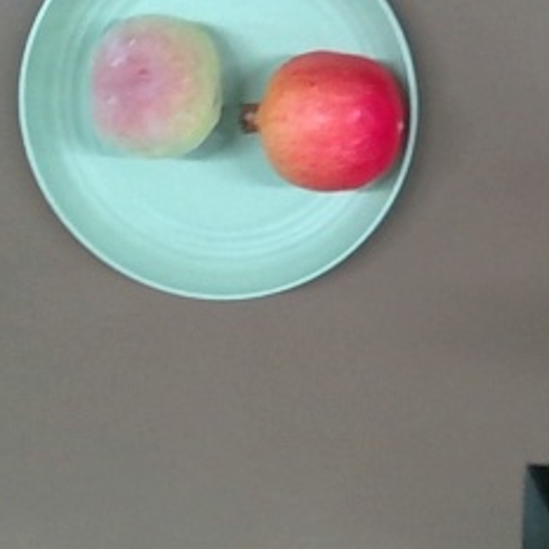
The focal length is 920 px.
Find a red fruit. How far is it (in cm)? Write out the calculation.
Location: (331, 114)
Endpoints: (243, 121), (406, 121)
Size in the image = 406 - 243 = 163 px
Physical size ≈ 8.8 cm
Depth = focal length * physical size / size in the image = 920 * 8.8 / 163 = 49.7 cm
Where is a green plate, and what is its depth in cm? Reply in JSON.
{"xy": [206, 225], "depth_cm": 55.0}
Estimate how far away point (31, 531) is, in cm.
60.2
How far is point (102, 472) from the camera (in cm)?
59.2
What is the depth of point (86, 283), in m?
0.568
